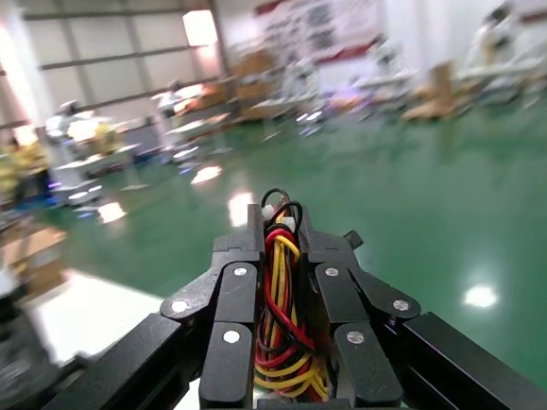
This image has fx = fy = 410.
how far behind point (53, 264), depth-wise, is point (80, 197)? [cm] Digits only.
381
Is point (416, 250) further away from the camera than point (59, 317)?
Yes
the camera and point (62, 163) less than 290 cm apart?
No
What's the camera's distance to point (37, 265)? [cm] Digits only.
174
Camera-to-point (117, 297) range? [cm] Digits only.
163
